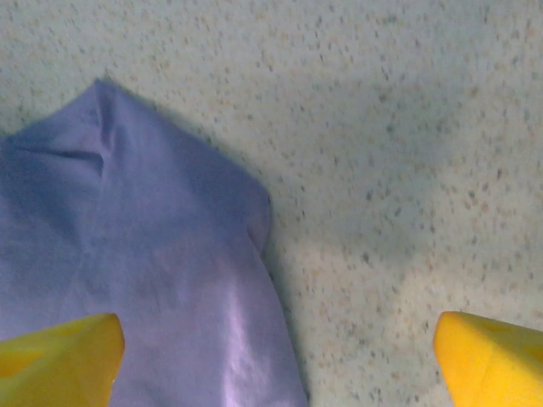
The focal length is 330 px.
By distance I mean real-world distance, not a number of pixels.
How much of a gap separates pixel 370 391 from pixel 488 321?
99mm

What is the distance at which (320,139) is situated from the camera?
0.180 meters

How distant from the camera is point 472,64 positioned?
16.5 cm

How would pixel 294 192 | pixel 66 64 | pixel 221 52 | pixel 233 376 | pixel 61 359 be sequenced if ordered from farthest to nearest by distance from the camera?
pixel 66 64 > pixel 221 52 > pixel 294 192 > pixel 233 376 > pixel 61 359

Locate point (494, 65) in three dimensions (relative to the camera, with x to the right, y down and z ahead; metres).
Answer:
(0.109, -0.070, 0.162)

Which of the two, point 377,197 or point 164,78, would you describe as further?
point 164,78

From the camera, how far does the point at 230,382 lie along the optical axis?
15.6 centimetres

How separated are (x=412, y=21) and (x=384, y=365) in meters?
0.177

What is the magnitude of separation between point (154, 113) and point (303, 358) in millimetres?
163

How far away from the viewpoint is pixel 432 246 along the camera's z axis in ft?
0.527

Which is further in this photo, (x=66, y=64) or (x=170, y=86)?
(x=66, y=64)

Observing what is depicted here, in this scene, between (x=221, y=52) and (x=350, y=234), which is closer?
(x=350, y=234)

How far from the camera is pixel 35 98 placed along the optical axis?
236mm

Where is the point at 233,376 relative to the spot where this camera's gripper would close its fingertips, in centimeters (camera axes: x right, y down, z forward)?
(-2.0, 4.6, 6.3)

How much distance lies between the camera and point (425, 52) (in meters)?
0.171

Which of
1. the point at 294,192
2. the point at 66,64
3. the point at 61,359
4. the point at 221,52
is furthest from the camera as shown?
the point at 66,64

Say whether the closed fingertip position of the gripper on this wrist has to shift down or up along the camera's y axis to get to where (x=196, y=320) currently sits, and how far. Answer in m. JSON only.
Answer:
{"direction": "down", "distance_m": 0.019}

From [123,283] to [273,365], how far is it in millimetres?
81

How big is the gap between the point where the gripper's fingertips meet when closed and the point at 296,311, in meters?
0.083

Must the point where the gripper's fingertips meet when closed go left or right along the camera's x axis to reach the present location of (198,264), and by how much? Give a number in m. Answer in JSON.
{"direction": "left", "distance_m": 0.035}

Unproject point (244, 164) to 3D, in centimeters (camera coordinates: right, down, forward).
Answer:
(-1.6, -2.4, 19.0)

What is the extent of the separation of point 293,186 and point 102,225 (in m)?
0.101

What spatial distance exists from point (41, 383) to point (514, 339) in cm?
9.9

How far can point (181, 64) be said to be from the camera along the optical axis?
20.8 centimetres

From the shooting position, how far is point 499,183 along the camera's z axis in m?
0.156

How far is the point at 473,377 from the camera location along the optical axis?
77 millimetres

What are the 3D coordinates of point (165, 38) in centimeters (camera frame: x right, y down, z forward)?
(-6.9, -10.9, 21.3)
